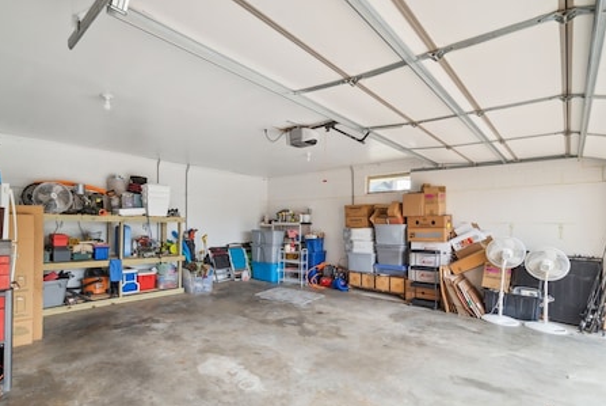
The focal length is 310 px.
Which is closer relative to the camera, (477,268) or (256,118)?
(256,118)

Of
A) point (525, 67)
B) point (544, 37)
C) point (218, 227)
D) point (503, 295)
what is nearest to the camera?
point (544, 37)

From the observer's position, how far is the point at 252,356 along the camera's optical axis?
3.18 meters

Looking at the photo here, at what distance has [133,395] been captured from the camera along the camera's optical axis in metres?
2.32

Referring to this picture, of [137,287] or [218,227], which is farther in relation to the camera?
[218,227]

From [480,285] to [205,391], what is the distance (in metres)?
5.08

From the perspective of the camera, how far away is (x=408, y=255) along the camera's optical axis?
6.25 meters

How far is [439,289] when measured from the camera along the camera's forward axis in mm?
5720

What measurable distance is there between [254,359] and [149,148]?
4233 millimetres

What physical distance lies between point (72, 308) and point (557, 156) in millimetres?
7803

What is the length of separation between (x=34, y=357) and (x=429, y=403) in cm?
377

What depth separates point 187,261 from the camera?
6586 millimetres

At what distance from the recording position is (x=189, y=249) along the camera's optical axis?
6.78 metres

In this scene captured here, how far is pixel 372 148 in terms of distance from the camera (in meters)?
5.60

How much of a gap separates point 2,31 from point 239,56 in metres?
1.63

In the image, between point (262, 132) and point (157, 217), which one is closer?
point (262, 132)

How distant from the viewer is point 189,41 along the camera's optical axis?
2.03 meters

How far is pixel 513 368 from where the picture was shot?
3274 millimetres

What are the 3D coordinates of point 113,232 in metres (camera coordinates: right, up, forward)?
(-3.54, -0.56, 5.45)

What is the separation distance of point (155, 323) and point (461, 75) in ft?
14.4

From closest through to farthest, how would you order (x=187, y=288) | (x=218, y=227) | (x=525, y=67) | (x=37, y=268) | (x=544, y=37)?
(x=544, y=37), (x=525, y=67), (x=37, y=268), (x=187, y=288), (x=218, y=227)

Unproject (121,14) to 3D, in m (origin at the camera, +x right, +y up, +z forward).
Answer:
(-0.97, 0.99, 1.64)

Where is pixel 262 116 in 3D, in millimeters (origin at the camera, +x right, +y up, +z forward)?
(-511, 1008, 3756)
